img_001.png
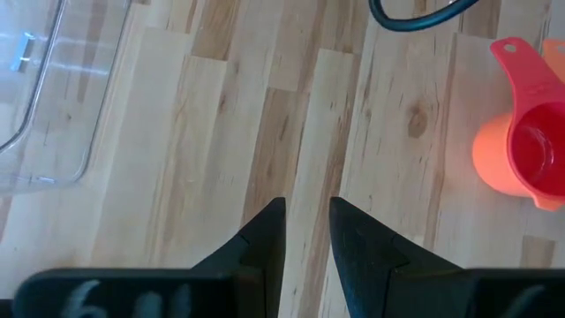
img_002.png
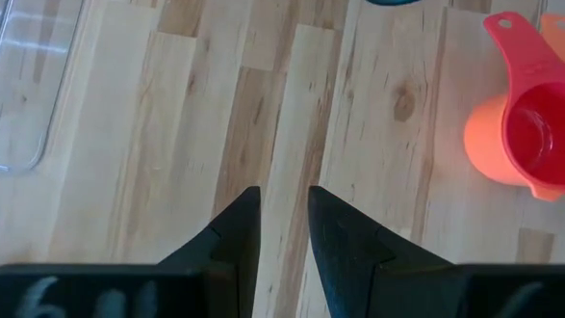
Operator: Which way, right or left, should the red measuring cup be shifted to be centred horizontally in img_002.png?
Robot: left
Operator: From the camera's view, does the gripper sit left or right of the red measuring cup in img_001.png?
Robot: left
